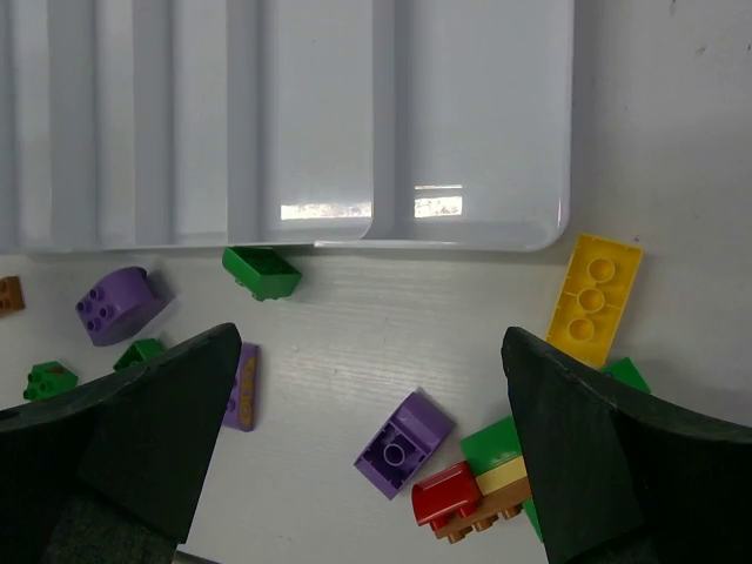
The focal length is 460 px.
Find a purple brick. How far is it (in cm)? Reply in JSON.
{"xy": [416, 428], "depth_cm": 27.3}
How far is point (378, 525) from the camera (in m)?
0.303
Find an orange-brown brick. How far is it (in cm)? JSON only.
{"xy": [12, 299], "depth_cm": 41.3}
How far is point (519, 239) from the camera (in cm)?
26.4
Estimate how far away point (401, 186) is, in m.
0.287
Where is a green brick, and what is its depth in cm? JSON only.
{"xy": [491, 447], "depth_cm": 23.9}
